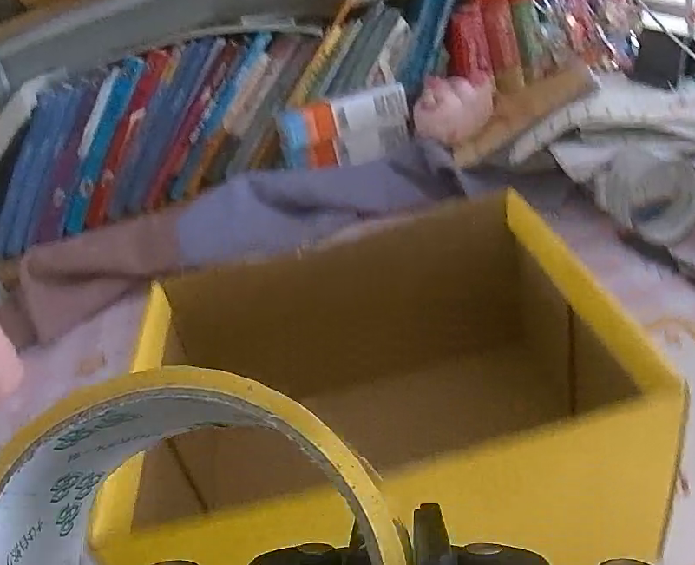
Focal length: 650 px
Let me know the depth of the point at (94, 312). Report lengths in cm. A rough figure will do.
Roughly 68 centimeters.
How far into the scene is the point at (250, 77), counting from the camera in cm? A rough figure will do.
Close to 76 centimeters.
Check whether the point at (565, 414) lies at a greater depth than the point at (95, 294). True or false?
False
